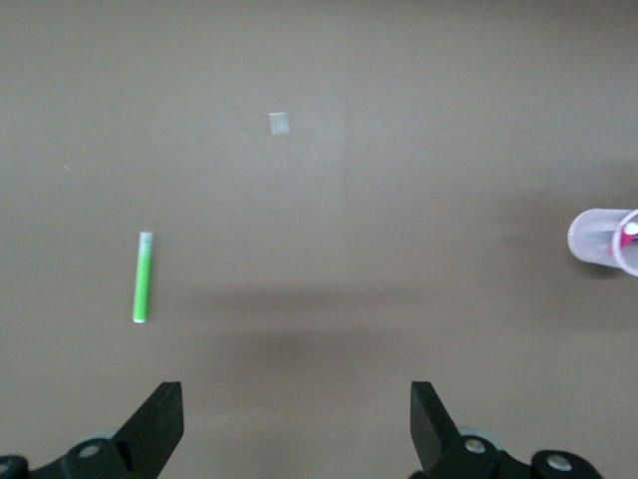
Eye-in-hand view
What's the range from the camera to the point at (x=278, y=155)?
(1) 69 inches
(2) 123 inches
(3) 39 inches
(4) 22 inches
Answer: (4) 22 inches
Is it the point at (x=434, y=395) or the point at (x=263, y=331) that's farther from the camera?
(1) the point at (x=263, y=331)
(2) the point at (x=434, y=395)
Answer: (1) the point at (x=263, y=331)
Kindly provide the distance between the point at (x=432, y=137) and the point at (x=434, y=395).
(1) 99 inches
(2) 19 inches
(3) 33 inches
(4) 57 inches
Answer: (2) 19 inches
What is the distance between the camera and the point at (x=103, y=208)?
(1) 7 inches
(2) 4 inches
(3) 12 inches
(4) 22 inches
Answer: (4) 22 inches
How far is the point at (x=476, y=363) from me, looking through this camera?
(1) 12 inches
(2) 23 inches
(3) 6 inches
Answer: (2) 23 inches
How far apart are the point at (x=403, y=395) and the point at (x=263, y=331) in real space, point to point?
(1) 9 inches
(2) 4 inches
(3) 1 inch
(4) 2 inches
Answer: (1) 9 inches
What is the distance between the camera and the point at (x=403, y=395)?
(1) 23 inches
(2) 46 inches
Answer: (1) 23 inches
